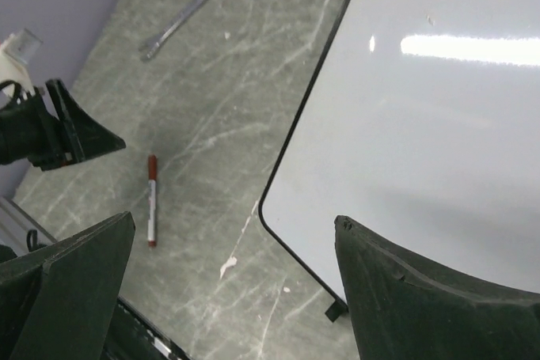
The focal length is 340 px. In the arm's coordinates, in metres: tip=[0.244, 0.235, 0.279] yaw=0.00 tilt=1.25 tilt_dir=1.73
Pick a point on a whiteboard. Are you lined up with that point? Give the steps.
Whiteboard: at (427, 152)
Going straight down, the gripper lands at: (352, 269)
Error right in the picture ≈ 0.087 m
Error up in the picture ≈ 0.073 m
Picture right, in the arm's axes = (cos(yaw), sin(yaw)) = (cos(0.00), sin(0.00)) = (1.000, 0.000)
Picture up, in the arm's axes = (-sin(yaw), cos(yaw)) = (0.000, 1.000)
Move = error right · picture right + error up · picture up = 0.087 · (1.000, 0.000) + 0.073 · (0.000, 1.000) = (0.087, 0.073) m
Target = tip + move = (0.244, 0.235) + (0.087, 0.073) = (0.331, 0.308) m
Length of the move = √(0.087² + 0.073²) = 0.114 m
Lined up (within 0.02 m)? 0.114 ≥ 0.02, so no
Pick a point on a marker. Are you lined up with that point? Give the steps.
Marker: at (153, 157)
Going straight down, the gripper lands at: (352, 269)
Error right in the picture ≈ -0.284 m
Error up in the picture ≈ 0.181 m
Picture right, in the arm's axes = (cos(yaw), sin(yaw)) = (cos(0.00), sin(0.00)) = (1.000, 0.000)
Picture up, in the arm's axes = (-sin(yaw), cos(yaw)) = (0.000, 1.000)
Move = error right · picture right + error up · picture up = -0.284 · (1.000, 0.000) + 0.181 · (0.000, 1.000) = (-0.284, 0.181) m
Target = tip + move = (0.244, 0.235) + (-0.284, 0.181) = (-0.040, 0.416) m
Length of the move = √((-0.284)² + 0.181²) = 0.337 m
Lined up (within 0.02 m)? 0.337 ≥ 0.02, so no
